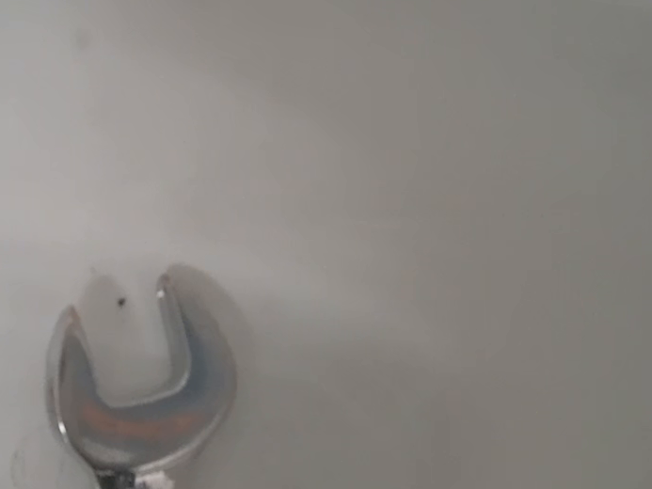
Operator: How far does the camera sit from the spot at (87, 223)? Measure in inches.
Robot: about 3.4 inches
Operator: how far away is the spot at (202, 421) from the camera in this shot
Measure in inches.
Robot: about 3.4 inches
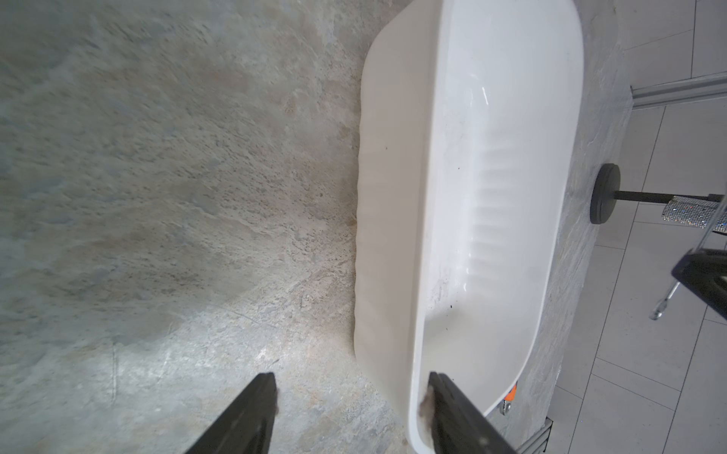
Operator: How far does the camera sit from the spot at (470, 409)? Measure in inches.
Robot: about 2.8 inches
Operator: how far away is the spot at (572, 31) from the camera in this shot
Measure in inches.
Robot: about 5.9 inches
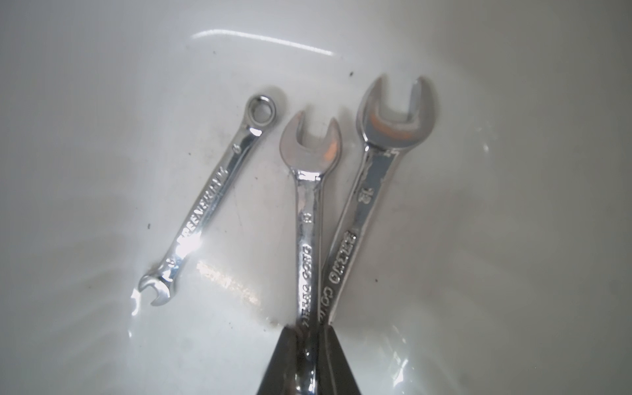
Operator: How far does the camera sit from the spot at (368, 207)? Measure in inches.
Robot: about 3.3 inches
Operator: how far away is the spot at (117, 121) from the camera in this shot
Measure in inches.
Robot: about 3.3 inches
